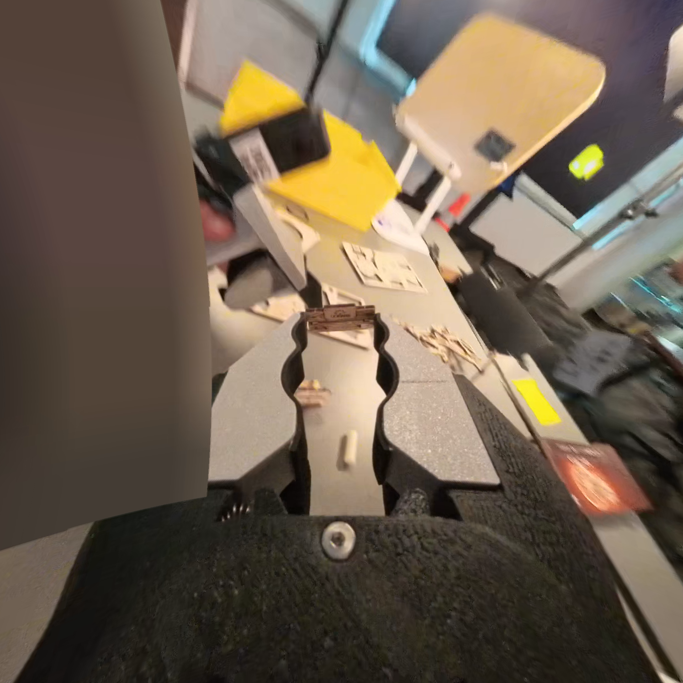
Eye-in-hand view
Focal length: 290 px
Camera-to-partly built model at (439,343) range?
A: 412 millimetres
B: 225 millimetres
A
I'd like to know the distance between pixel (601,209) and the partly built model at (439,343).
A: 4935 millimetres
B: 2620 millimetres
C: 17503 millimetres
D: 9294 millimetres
A
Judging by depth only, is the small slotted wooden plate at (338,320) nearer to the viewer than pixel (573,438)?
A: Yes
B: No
A
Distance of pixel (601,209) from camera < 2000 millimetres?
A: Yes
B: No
B
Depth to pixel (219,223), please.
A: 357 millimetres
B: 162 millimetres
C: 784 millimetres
B
